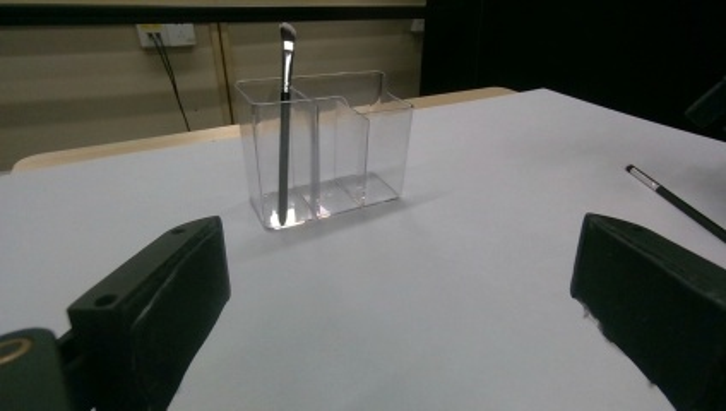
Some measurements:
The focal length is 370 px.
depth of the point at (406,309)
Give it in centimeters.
The camera is 23.2cm from the point at (406,309).
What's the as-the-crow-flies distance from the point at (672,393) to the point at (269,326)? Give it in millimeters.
Estimated: 190mm.
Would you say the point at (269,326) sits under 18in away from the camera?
yep
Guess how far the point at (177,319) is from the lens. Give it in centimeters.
Looks like 7.1cm.
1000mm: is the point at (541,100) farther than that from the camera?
nope
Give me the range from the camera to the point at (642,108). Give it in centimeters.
Estimated at 101.0cm.
